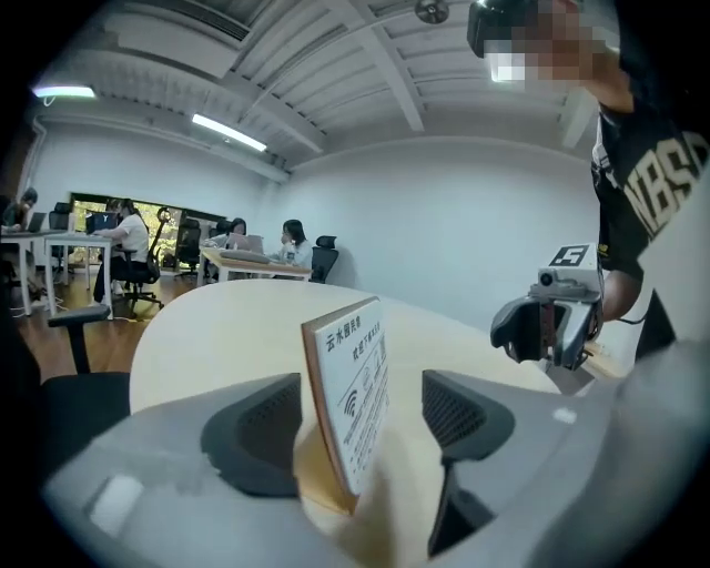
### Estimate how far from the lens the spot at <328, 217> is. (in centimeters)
230.5 centimeters or so.

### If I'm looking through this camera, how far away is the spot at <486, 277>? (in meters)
Maybe 1.328 meters.

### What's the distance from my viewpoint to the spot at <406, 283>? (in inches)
Close to 68.5 inches.

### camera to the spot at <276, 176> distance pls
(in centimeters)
Looks like 278.3 centimeters.

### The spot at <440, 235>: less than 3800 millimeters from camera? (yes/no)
Yes

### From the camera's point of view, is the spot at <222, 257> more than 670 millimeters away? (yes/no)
Yes

